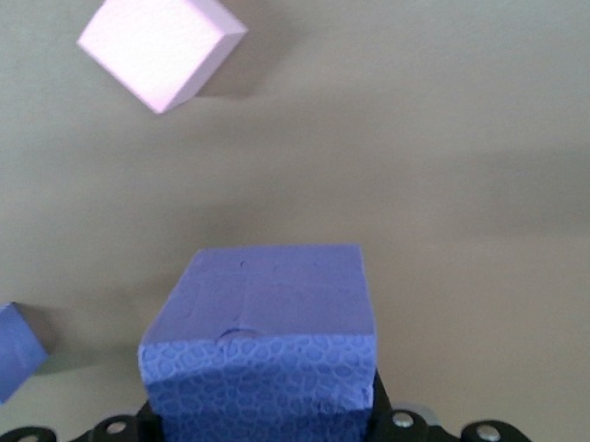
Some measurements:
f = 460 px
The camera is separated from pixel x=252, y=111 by 319 millimetres.
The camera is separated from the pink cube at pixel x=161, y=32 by 246 millimetres.
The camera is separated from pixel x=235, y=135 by 327 millimetres.
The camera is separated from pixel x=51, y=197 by 365 millimetres.
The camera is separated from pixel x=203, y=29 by 243 millimetres.
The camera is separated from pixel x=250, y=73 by 309 millimetres.
